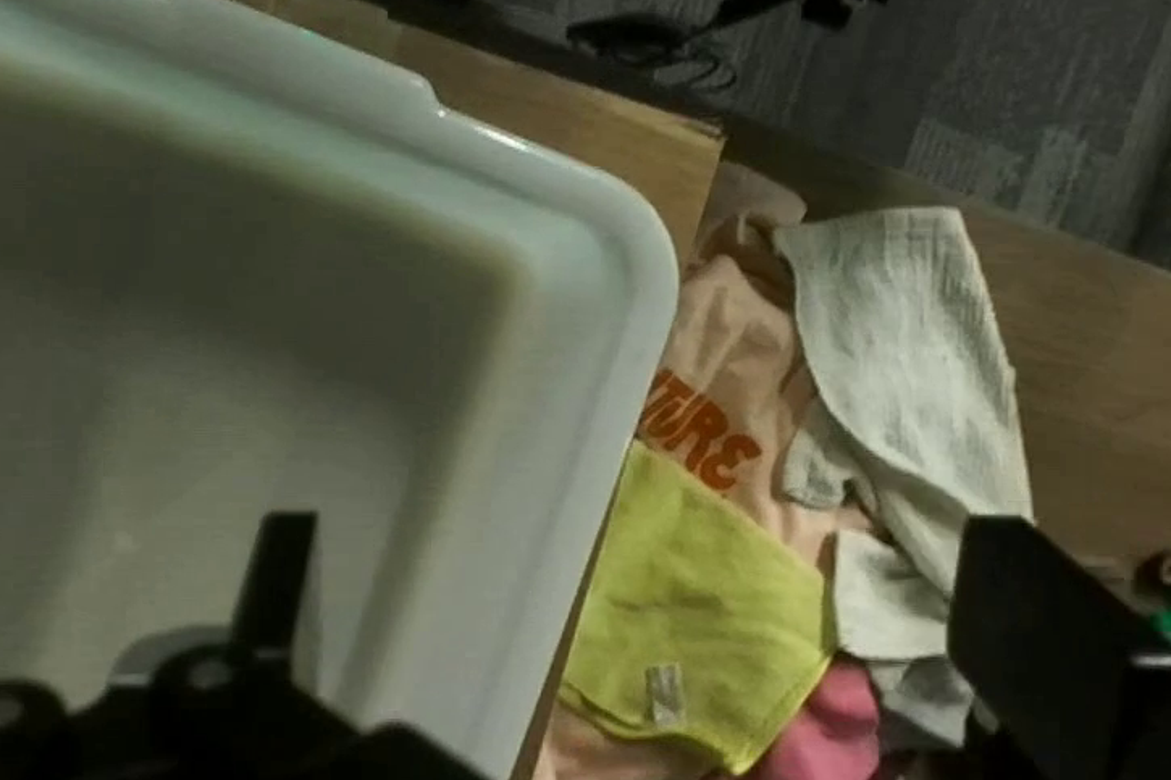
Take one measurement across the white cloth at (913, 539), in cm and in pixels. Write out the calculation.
Physical span ≈ 35.6 cm
Opposite edges: (869, 213), (941, 738)
Span in pixels = sqrt((941 - 869)^2 + (738 - 213)^2) = 530 px
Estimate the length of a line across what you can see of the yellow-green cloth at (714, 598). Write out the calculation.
Physical span ≈ 14.4 cm
Opposite edges: (669, 735), (742, 514)
Span in pixels = sqrt((742 - 669)^2 + (735 - 514)^2) = 233 px
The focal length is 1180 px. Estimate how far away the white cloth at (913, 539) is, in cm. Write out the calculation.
Distance from the camera = focal length * physical span / span in pixels = 1180 * 35.6 / 530 = 79.3 cm
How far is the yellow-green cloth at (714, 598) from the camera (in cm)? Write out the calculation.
Distance from the camera = focal length * physical span / span in pixels = 1180 * 14.4 / 233 = 72.9 cm
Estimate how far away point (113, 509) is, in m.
0.44
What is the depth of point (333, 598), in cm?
46.2
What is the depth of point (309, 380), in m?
0.45
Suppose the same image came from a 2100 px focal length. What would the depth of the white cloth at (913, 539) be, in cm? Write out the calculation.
Distance from the camera = focal length * physical span / span in pixels = 2100 * 35.6 / 530 = 141.1 cm
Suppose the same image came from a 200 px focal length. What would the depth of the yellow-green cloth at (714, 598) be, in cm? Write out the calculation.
Distance from the camera = focal length * physical span / span in pixels = 200 * 14.4 / 233 = 12.4 cm
